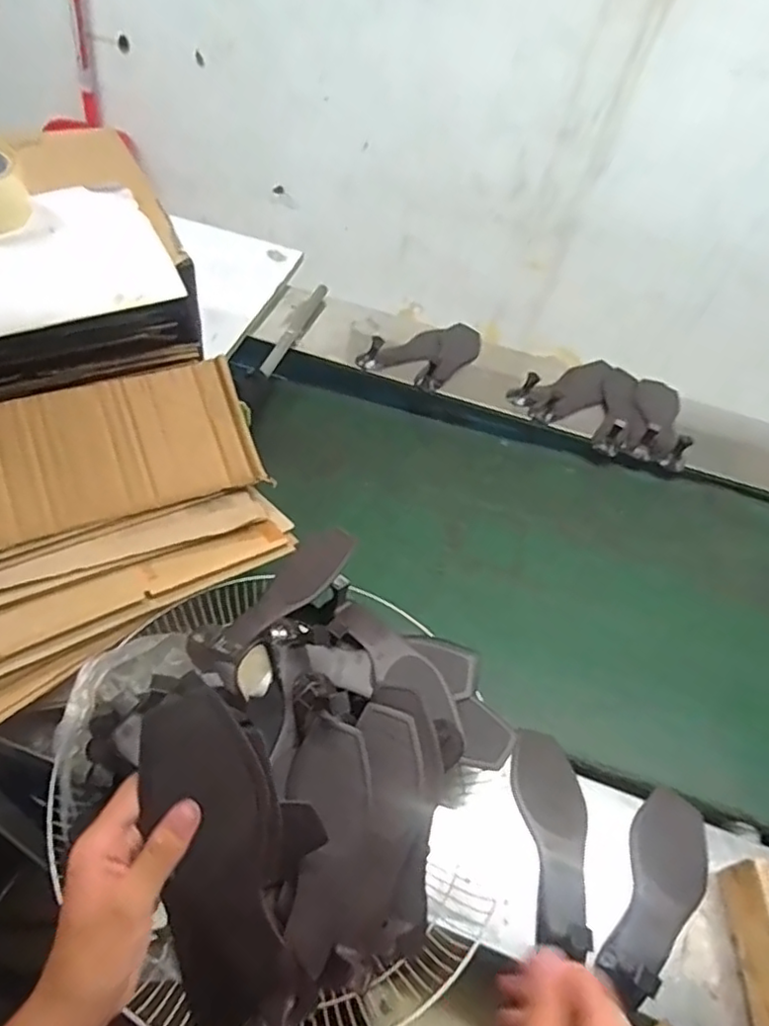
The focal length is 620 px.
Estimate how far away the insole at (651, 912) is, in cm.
62.3
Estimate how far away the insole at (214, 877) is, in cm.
39.2
